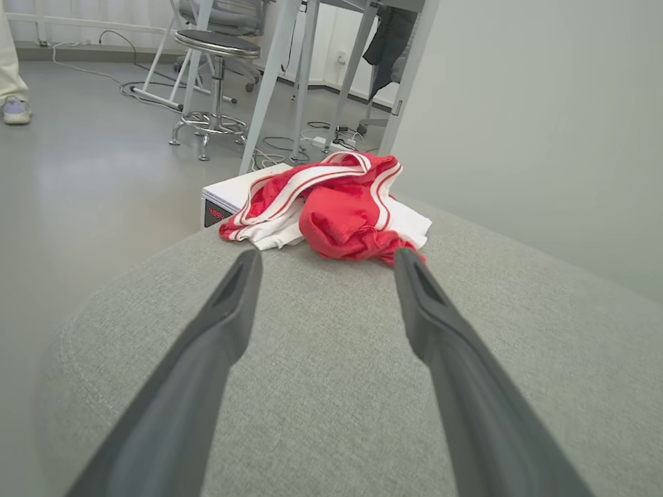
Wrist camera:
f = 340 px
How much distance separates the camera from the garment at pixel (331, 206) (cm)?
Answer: 32.3 centimeters.
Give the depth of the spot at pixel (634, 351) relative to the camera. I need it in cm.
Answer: 33.3 centimeters.
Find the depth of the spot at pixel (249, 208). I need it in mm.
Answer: 368 millimeters.
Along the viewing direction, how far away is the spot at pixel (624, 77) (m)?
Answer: 0.549 meters.
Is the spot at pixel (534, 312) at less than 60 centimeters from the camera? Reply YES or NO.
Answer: YES.
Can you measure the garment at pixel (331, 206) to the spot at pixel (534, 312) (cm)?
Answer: 23.1 centimeters.
